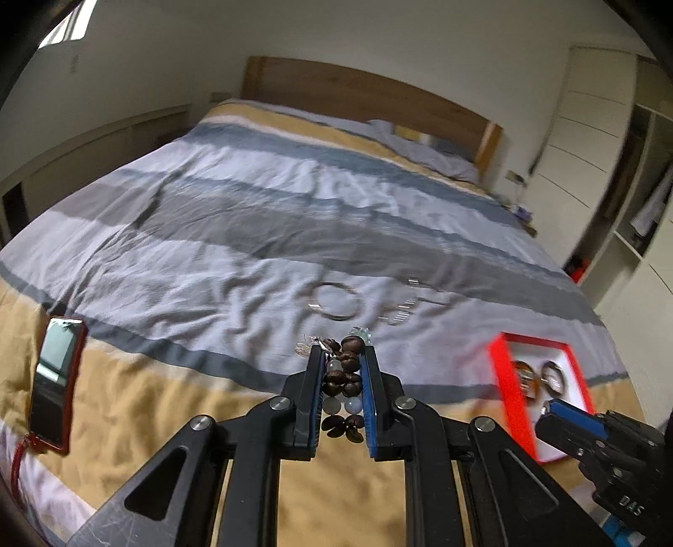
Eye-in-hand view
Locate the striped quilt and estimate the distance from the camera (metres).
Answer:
210,235, 0.37 m
